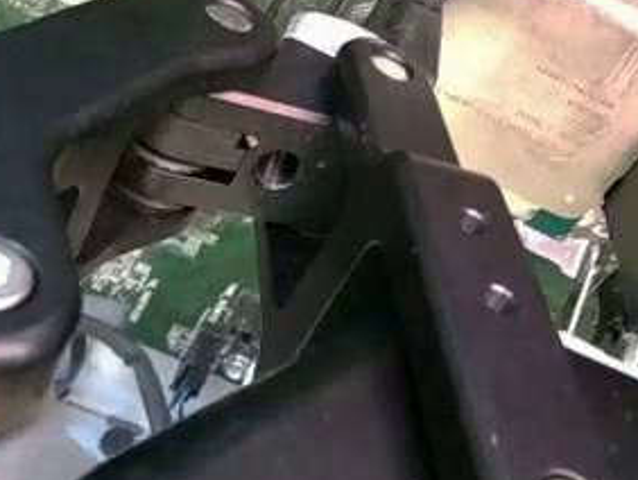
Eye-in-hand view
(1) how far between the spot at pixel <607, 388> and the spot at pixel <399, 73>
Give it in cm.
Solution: 4.7 centimetres
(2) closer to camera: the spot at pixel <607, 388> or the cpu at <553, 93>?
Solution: the spot at pixel <607, 388>
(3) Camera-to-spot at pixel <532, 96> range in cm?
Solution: 14.0 centimetres
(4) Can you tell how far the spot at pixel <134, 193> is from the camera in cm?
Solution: 10.3 centimetres
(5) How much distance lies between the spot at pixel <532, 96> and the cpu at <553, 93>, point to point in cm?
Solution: 0.3 centimetres
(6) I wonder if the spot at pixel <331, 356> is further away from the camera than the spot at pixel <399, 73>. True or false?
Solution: false
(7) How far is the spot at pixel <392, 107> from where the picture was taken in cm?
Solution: 10.2 centimetres
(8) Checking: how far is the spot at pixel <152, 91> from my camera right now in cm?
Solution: 9.1 centimetres
